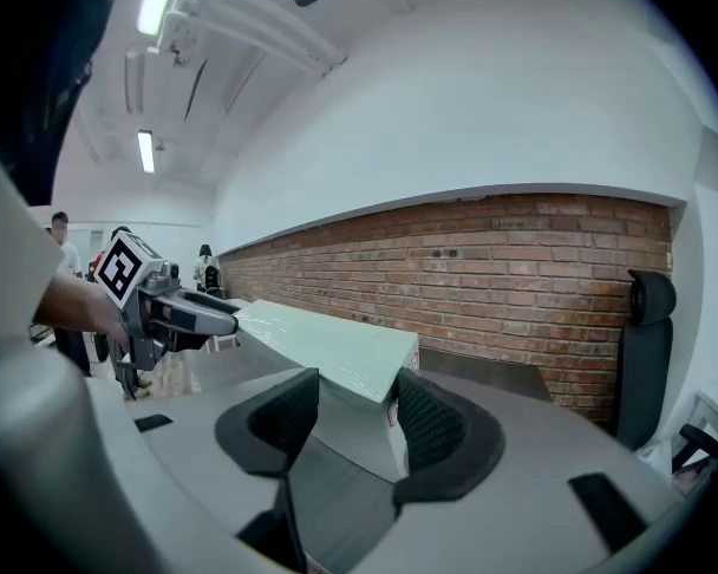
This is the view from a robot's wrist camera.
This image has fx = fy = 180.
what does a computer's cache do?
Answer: It keeps recently or often used data somewhere fast so it can be fetched again quickly.
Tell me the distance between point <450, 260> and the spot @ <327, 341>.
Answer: About 0.748 meters.
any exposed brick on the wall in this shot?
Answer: Yes, there's a band of exposed red-brown brick along the wall.
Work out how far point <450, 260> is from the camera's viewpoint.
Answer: About 0.720 meters.
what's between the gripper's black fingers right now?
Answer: A pale mint-coloured box with a shiny top is between the fingers.
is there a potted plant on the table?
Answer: No, no plant there.
